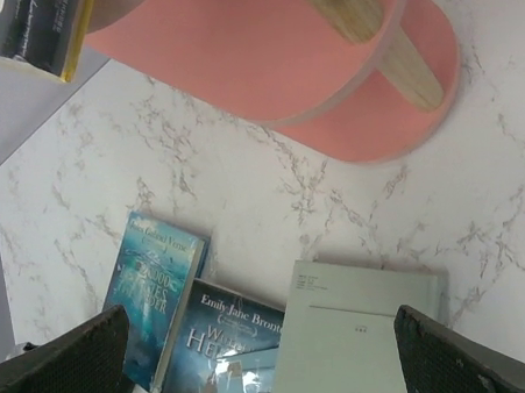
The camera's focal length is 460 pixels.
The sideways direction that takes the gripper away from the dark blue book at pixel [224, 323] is right.
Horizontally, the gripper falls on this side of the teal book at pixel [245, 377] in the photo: right
